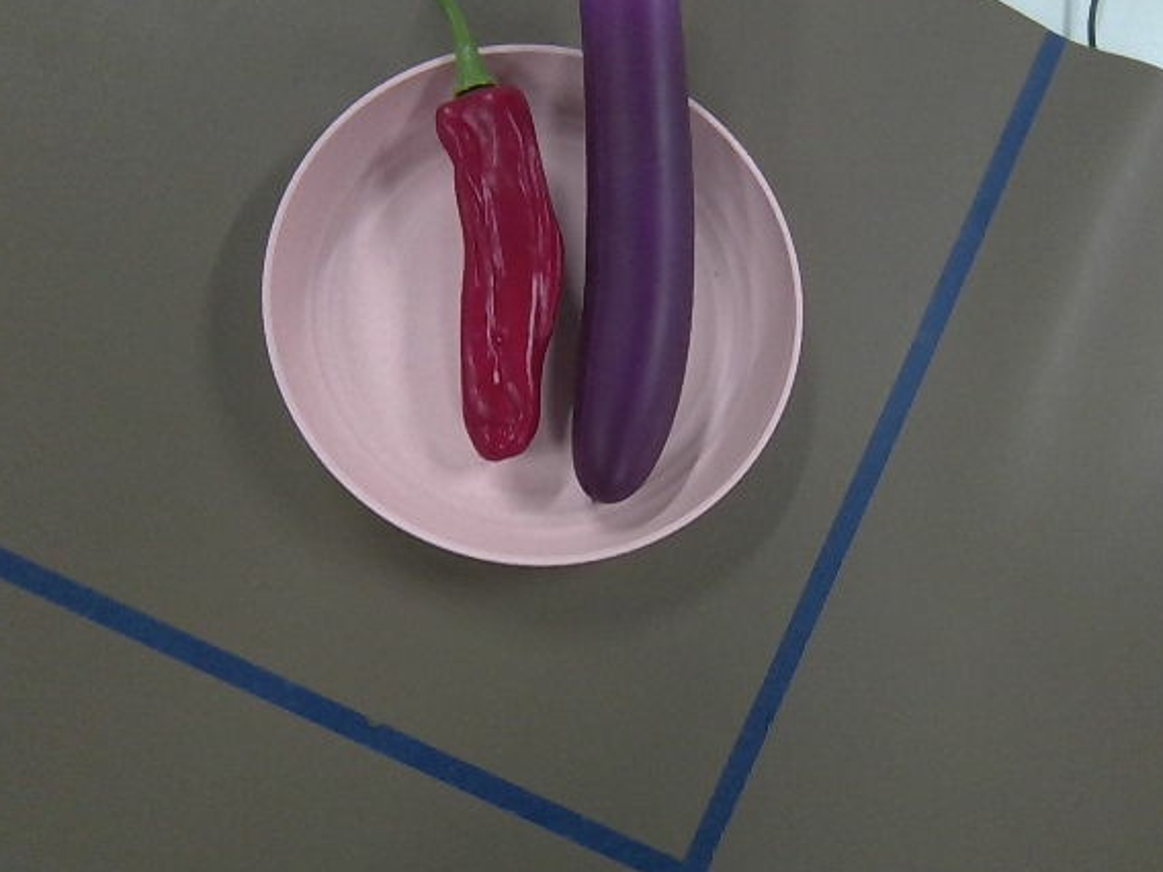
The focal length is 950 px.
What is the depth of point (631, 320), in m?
0.330
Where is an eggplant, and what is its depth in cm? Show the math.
Position in the image: (637, 295)
Opposite edges: (587, 230), (693, 232)
Apparent size = √((693 − 587)² + (232 − 230)²) = 106 px
Physical size ≈ 3.8 cm
Distance from the camera = focal length × physical size ÷ apparent size = 950 × 3.8 ÷ 106 = 34.1 cm
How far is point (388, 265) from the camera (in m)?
0.366
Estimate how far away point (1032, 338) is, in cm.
40.4
